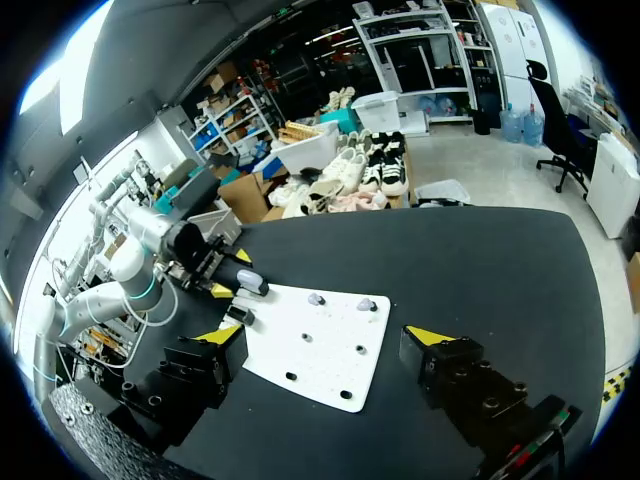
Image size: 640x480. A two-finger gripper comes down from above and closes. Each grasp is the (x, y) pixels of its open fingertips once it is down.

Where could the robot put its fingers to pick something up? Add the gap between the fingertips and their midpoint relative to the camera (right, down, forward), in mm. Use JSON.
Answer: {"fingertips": [[238, 328], [249, 306]], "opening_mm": 44, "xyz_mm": [-143, 118, 344]}

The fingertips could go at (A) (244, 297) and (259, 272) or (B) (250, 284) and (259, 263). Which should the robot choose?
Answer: A

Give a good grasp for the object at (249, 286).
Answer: [[248, 299], [264, 272]]

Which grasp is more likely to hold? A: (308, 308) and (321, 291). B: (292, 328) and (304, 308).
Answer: A

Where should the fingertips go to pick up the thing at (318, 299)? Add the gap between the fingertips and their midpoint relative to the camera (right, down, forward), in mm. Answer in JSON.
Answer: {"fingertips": [[312, 312], [323, 291]], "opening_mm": 36, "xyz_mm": [-10, 76, 311]}

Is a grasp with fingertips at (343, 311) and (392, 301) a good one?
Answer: Yes

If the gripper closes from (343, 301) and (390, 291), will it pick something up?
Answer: No

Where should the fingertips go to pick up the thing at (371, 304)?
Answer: [[365, 295], [369, 319]]

